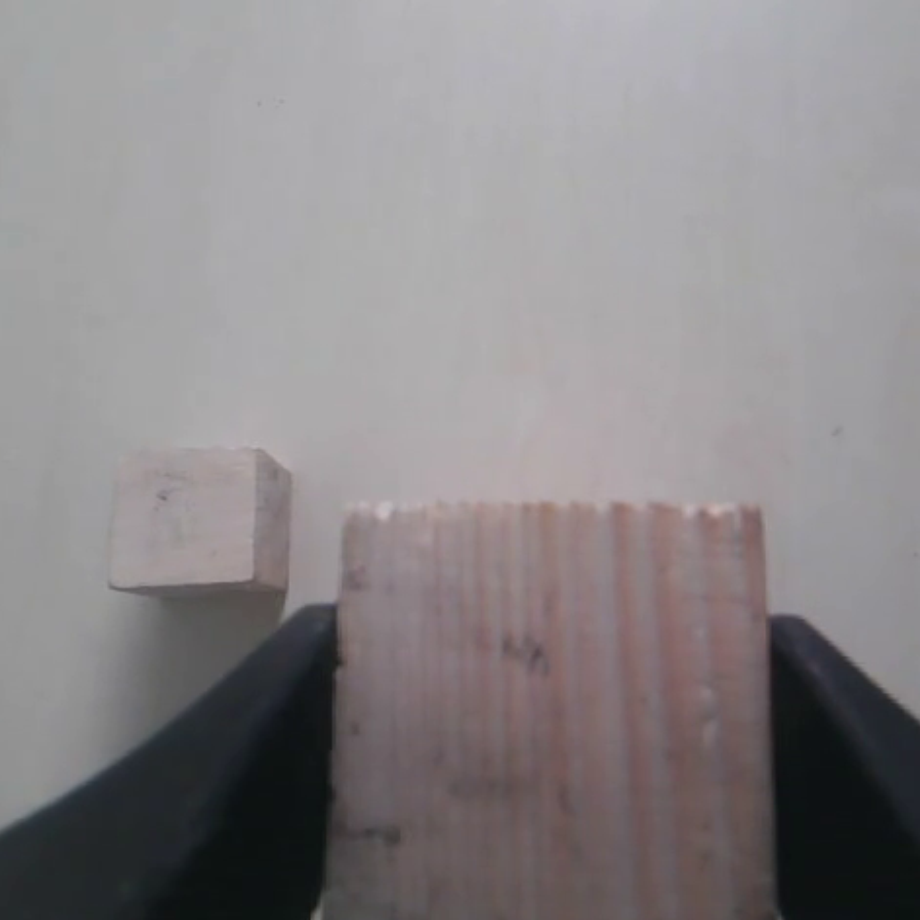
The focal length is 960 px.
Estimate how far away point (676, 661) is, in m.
0.107
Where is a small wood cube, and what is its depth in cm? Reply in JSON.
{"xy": [200, 516], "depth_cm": 27.1}
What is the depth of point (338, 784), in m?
0.078
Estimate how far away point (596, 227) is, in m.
0.336
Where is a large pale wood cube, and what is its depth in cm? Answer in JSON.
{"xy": [551, 770], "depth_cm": 10.4}
